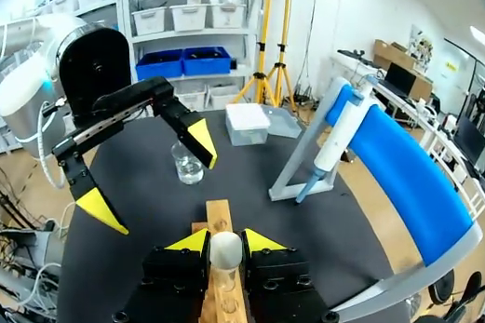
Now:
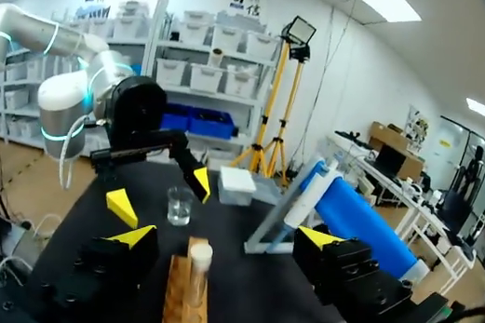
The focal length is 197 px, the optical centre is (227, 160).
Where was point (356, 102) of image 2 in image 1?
[354, 21]
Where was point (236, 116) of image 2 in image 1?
[231, 48]
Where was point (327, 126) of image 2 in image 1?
[328, 45]
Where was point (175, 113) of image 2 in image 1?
[166, 60]
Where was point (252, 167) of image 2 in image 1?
[258, 96]
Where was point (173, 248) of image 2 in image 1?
[191, 211]
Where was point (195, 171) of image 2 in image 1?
[191, 128]
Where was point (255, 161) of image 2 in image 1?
[260, 90]
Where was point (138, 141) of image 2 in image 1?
[106, 110]
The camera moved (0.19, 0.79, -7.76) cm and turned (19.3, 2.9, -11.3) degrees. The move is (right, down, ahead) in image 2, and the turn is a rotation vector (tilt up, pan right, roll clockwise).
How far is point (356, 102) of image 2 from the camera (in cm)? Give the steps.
Match in image 1: (354, 21)
Lens distortion: too large to triangulate
Depth ≈ 244.8 cm
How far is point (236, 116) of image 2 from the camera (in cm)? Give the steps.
Match in image 1: (231, 48)
Lens distortion: too large to triangulate
Depth ≈ 240.0 cm
